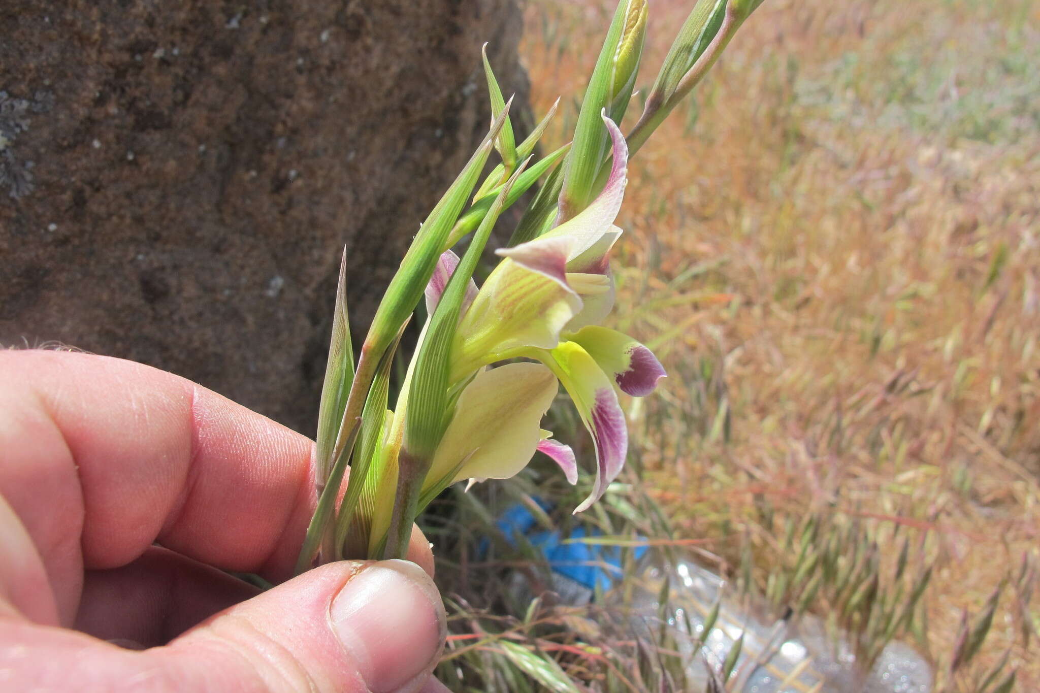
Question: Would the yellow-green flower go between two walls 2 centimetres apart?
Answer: No.

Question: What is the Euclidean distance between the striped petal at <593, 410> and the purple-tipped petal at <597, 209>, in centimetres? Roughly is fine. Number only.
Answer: 3

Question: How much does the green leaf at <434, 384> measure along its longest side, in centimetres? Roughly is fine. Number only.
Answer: 6

